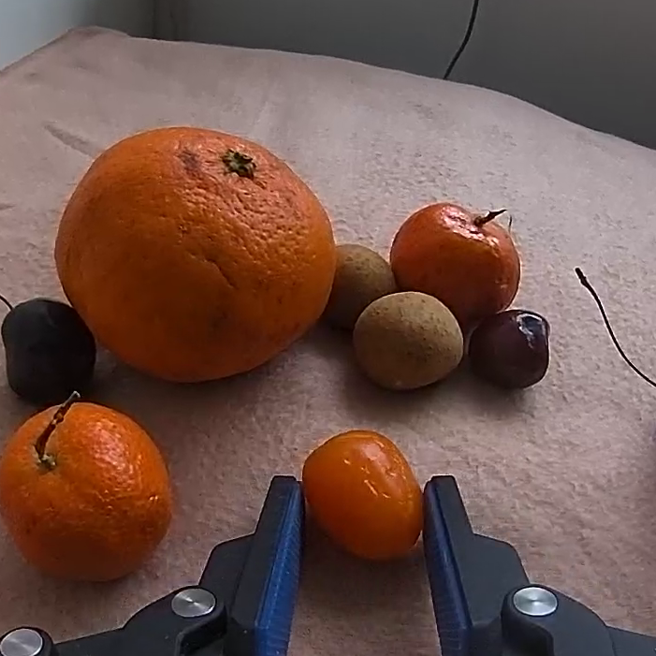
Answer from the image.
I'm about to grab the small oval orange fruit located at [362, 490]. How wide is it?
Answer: 0.022 meters
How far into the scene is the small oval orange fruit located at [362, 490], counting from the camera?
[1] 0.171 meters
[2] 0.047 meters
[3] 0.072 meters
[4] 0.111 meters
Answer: [4] 0.111 meters
